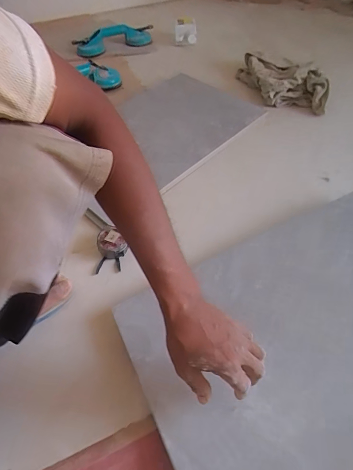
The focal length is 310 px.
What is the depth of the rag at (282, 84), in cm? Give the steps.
Endpoints: (236, 74), (329, 92)
Actual size ~ 30.6 cm
Apparent size = sqrt((329 - 236)**2 + (92 - 74)**2) = 95 px
Depth = focal length * actual size / apparent size = 310 * 30.6 / 95 = 99.9 cm
